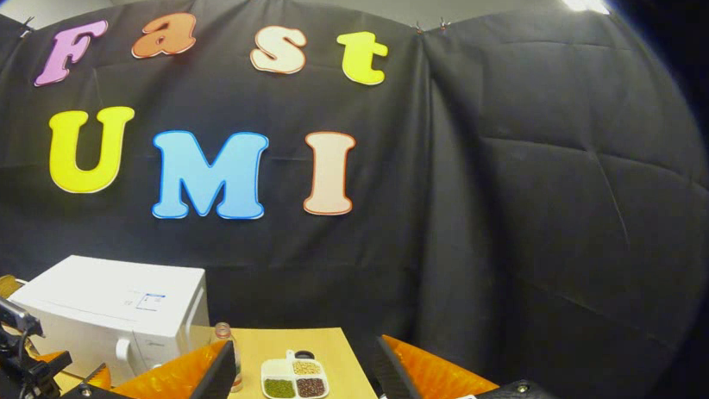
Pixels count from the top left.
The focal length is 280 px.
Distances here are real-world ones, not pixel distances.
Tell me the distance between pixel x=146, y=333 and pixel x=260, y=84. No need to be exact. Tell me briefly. Roughly 0.80 meters.
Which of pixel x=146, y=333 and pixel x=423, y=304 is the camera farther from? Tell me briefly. Pixel x=423, y=304 is the farther one.
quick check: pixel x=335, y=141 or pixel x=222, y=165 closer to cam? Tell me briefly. Pixel x=222, y=165 is nearer the lens.
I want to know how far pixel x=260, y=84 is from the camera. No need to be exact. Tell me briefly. About 0.75 meters.
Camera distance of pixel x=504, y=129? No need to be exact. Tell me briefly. Maybe 0.63 meters.
